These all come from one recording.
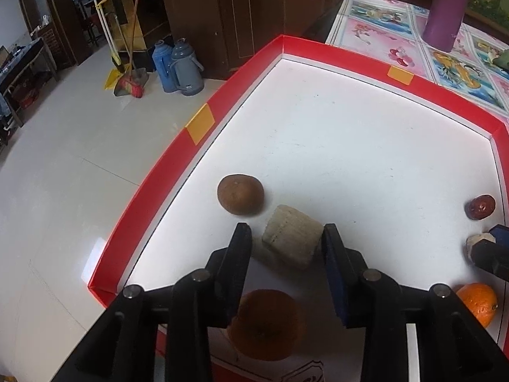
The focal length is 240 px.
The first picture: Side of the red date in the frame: right.
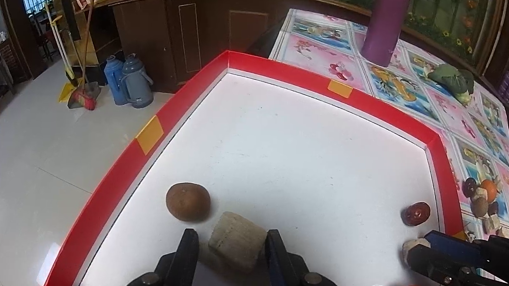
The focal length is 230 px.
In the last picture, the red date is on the right.
